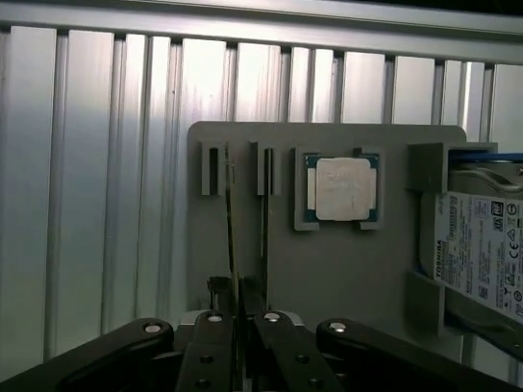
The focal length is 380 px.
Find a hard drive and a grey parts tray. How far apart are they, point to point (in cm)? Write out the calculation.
Hard drive: at (485, 250), depth ≈ 21.1 cm
Grey parts tray: at (331, 271), depth ≈ 27.3 cm
Difference in the image plane ≈ 7.4 cm
Depth difference = 27.3 - 21.1 = 6.2 cm
Total distance = √(difference in the image plane² + depth difference²) = √(7.4² + 6.2²) = 9.7 cm
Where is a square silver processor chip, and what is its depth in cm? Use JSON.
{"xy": [342, 189], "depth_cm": 26.0}
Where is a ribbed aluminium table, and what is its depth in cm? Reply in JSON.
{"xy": [53, 174], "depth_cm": 26.7}
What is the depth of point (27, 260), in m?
0.265
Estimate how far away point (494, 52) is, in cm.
29.0
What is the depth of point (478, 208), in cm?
21.7
